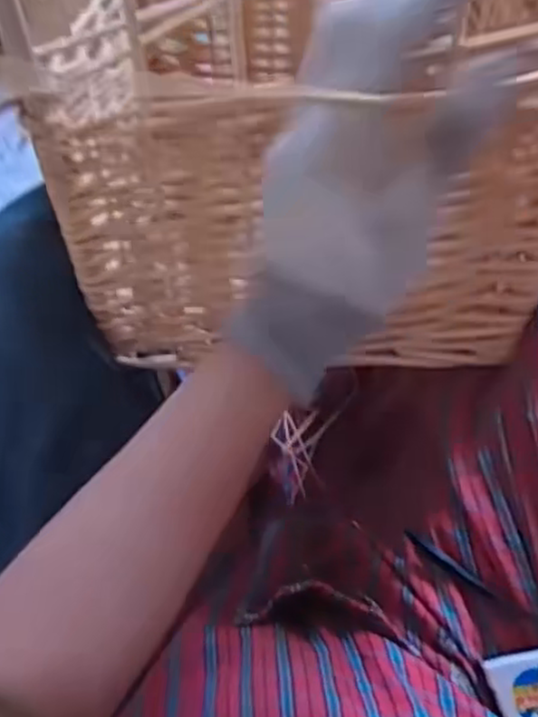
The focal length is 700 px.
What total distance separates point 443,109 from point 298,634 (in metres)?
0.308

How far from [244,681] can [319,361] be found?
206 mm

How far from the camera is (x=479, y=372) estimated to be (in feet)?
1.616

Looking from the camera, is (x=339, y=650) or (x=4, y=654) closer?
(x=4, y=654)

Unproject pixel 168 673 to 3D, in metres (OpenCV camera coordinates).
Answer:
(-0.061, 0.193, 0.406)

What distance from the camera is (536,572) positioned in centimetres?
43.5

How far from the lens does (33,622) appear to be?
28.4 centimetres

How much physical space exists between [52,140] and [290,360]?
19.8cm

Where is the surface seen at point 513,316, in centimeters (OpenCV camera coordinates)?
(15.0, -2.2, 47.7)

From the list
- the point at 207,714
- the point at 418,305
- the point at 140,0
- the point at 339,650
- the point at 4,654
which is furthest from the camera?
the point at 140,0

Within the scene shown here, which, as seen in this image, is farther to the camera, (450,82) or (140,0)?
(140,0)

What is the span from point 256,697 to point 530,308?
0.941ft

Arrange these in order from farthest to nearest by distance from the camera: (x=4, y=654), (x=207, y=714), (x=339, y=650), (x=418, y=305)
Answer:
(x=418, y=305) → (x=339, y=650) → (x=207, y=714) → (x=4, y=654)

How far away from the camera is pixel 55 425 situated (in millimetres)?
459

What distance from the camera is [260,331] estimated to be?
307 millimetres

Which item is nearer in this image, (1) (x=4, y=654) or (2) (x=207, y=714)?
(1) (x=4, y=654)

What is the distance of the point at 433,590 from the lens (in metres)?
0.450

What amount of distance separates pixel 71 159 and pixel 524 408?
30.8cm

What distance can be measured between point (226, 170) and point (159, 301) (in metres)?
0.124

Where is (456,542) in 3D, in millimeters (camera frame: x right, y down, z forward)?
(118, 118, 455)

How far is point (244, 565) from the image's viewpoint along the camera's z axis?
0.492 m

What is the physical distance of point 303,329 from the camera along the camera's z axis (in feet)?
1.002

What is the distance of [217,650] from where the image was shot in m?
0.416
